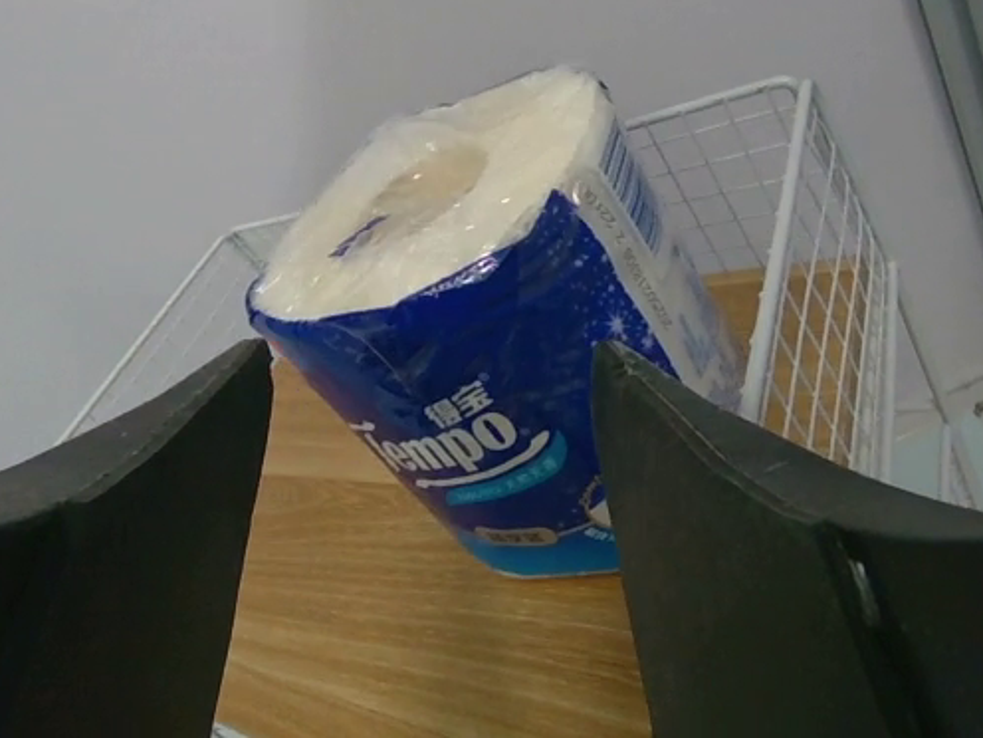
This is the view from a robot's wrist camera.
Camera view: the wooden board at <389, 621> left or right of the gripper?
a) left b) right
a) left

